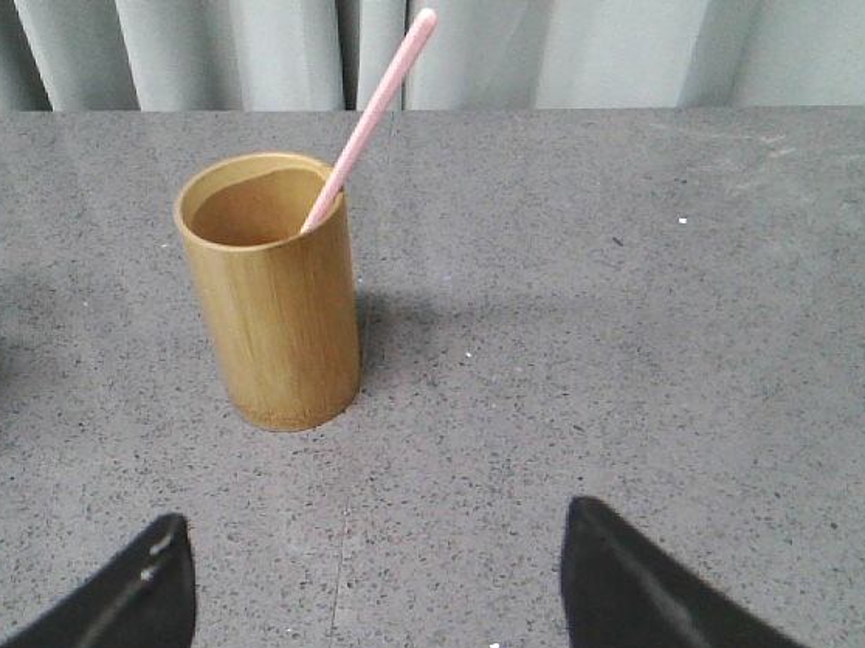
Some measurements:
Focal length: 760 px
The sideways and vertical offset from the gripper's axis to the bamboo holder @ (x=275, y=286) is 4.9 cm left and 2.2 cm down.
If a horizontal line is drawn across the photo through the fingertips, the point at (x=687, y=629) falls below it.
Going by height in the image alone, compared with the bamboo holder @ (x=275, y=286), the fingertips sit lower.
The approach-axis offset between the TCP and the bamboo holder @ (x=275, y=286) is 23.6 cm.
